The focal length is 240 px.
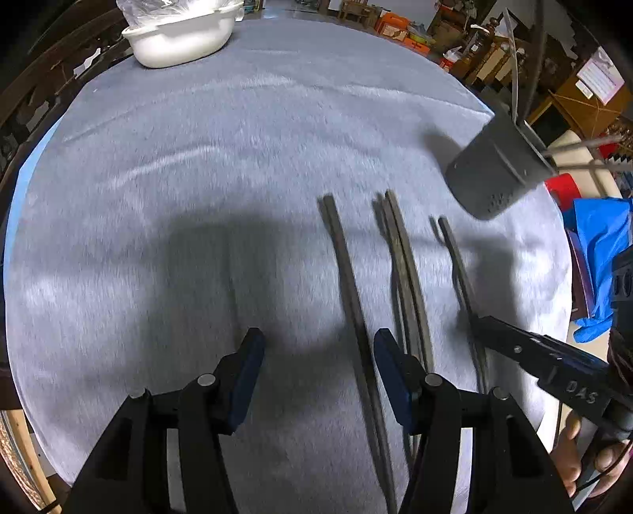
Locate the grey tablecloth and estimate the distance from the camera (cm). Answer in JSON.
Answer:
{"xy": [197, 178], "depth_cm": 15.8}

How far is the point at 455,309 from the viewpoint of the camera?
0.166 m

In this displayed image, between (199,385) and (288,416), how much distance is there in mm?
69

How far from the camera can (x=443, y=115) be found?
274 millimetres

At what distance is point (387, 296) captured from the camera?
15.6 cm

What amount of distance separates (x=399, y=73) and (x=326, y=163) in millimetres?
311

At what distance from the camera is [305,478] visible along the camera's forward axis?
104 mm

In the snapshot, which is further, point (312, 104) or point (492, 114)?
point (492, 114)

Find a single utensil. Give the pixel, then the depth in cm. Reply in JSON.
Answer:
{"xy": [348, 285], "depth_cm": 15.2}

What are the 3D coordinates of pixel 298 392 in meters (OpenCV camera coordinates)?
(-0.009, 0.068, 0.125)

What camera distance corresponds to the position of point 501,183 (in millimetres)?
161

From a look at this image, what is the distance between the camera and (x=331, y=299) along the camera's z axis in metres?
0.148

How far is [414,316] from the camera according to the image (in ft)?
0.502

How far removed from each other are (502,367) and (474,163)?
187 millimetres

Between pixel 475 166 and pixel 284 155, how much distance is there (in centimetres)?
17.0

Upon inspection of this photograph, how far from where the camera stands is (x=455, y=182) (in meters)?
0.201

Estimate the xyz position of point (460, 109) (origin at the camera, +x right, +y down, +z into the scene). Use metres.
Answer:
(0.259, -0.288, 0.302)

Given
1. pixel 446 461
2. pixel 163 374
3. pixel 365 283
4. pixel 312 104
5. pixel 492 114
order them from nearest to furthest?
pixel 446 461 → pixel 163 374 → pixel 365 283 → pixel 312 104 → pixel 492 114

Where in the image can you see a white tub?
(178, 35)

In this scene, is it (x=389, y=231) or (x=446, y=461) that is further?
(x=389, y=231)
